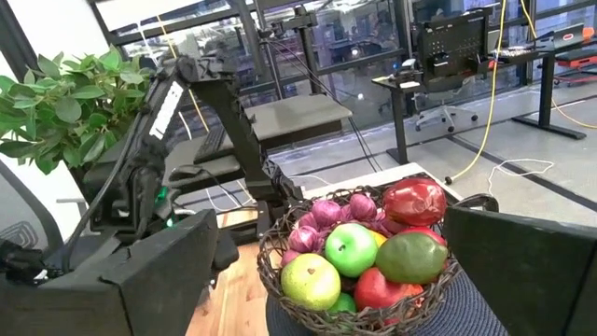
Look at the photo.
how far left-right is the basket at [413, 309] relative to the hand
The off-center distance of the basket from the gripper centerline is 11.6 cm right.

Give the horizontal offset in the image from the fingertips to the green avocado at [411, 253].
The left-right offset of the green avocado at [411, 253] with respect to the end effector is 11.5 cm right.

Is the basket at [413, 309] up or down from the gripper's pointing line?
To aim directly at the basket at [413, 309], the end effector must shift, in its own frame, down.

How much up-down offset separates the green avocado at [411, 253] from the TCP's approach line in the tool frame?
Aligning the fingers with the green avocado at [411, 253], as seen in the wrist camera, takes a vertical move of 16.2 cm down.

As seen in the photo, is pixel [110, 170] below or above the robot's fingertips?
In the photo, pixel [110, 170] is above the robot's fingertips.

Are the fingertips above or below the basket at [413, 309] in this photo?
In the photo, the fingertips are above the basket at [413, 309].

